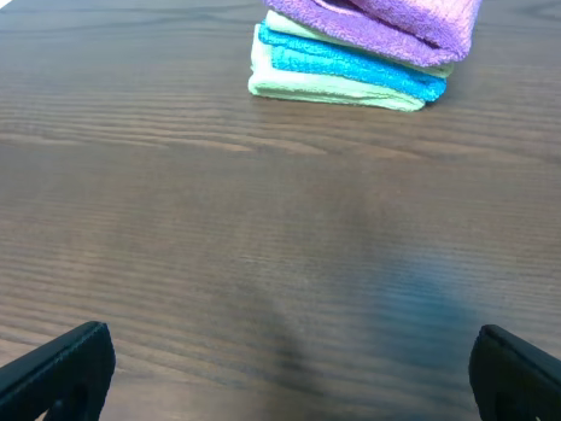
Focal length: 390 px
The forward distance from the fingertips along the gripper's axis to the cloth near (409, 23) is 234 mm.
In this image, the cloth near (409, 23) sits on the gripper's right.
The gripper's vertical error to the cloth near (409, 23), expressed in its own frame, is 66 mm up.
